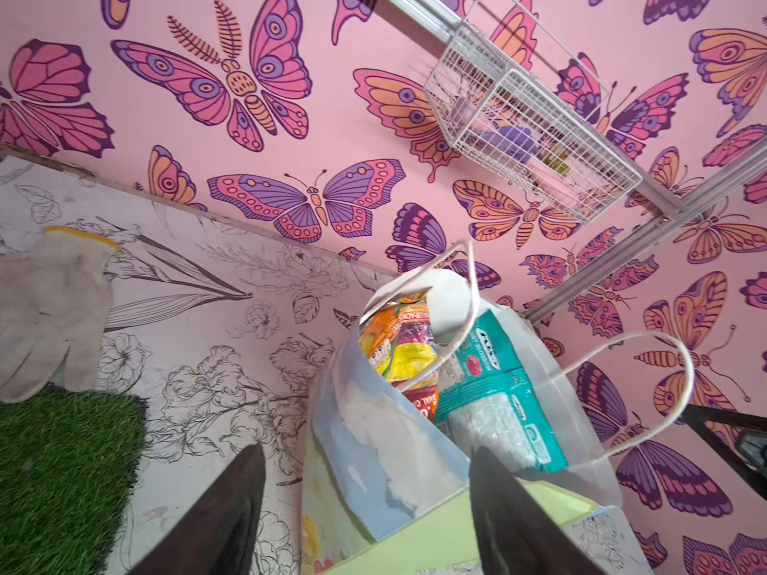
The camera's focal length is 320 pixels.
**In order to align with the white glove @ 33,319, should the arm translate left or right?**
left

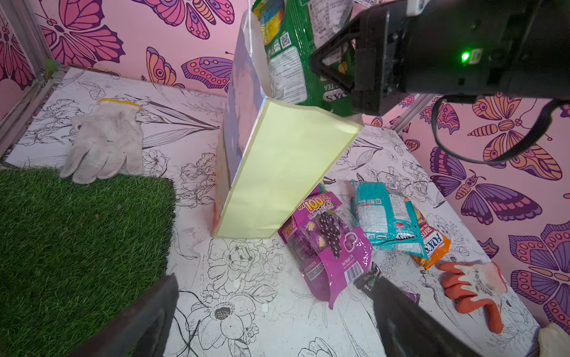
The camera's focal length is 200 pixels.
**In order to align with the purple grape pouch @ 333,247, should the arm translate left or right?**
right

